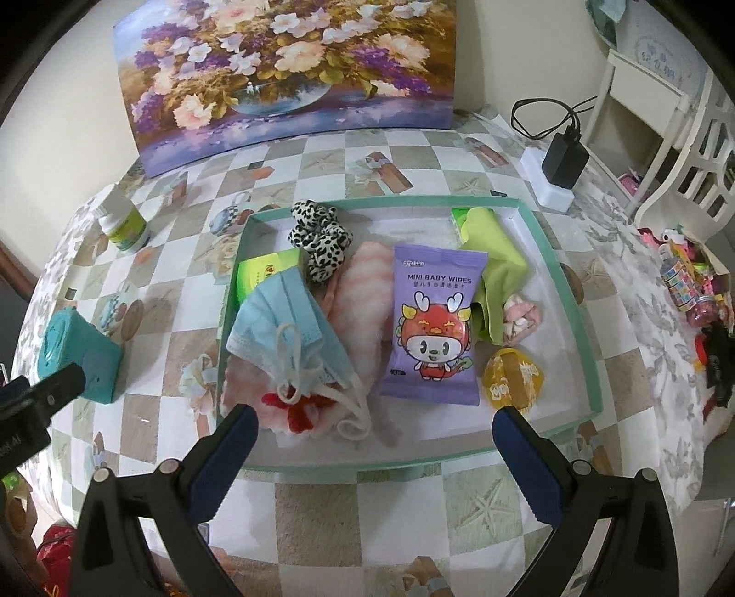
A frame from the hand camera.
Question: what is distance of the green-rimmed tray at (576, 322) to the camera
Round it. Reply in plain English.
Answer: It's roughly 21 centimetres from the lens.

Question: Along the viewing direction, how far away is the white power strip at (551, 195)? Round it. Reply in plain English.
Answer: It's 29 centimetres away.

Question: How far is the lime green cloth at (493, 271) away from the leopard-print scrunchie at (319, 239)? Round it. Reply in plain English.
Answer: Around 14 centimetres, point to point.

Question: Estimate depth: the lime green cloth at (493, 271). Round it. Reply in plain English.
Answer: Maybe 20 centimetres.

